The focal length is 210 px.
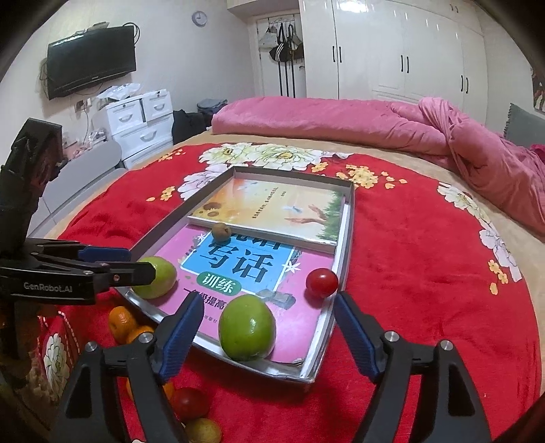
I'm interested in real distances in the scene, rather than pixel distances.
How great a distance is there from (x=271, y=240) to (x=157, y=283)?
139 mm

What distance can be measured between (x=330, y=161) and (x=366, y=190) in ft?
0.429

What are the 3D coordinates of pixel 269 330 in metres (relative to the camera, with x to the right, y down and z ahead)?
(0.000, 0.064, 0.135)

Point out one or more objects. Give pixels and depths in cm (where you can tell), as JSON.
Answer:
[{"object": "red tomato", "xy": [321, 283], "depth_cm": 17.7}, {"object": "small brown fruit", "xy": [221, 232], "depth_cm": 24.4}, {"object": "grey metal tray", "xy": [347, 239]}]

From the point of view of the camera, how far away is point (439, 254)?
0.201 metres

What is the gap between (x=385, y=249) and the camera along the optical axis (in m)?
0.223

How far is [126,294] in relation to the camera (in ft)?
0.584

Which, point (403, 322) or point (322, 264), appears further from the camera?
point (322, 264)

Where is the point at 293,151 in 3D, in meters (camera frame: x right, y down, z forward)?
(0.056, -0.213, 0.481)

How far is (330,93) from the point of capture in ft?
6.555

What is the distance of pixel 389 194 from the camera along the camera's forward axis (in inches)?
12.24

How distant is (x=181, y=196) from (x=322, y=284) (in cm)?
29.0

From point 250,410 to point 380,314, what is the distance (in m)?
0.138

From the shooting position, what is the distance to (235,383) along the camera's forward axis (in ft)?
0.443

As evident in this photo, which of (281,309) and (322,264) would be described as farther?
(322,264)

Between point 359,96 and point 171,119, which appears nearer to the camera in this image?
point 171,119

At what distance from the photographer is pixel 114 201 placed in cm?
36.3

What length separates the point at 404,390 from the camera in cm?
4.1
